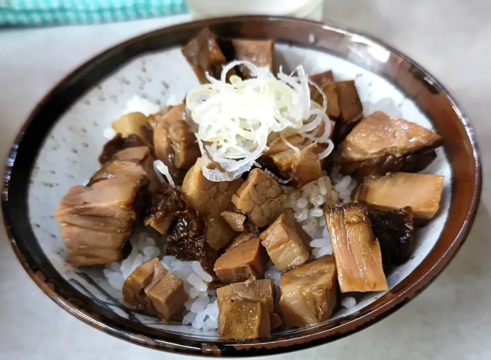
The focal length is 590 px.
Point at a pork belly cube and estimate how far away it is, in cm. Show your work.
Location: (387, 146)
Endpoints: (341, 150), (441, 142)
Size in the image = √((441 − 341)² + (150 − 142)²) = 100 px
Actual size ≈ 3.6 cm
Distance from the camera = focal length × actual size / size in the image = 590 × 3.6 / 100 = 21.2 cm
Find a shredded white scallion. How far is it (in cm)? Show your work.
Location: (252, 116)
Endpoints: (195, 134), (325, 95)
Size in the image = √((325 − 195)² + (134 − 95)²) = 136 px
Actual size ≈ 5.0 cm
Distance from the camera = focal length × actual size / size in the image = 590 × 5.0 / 136 = 21.7 cm
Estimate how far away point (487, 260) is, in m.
0.22
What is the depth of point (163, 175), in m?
0.23
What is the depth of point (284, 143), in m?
0.21
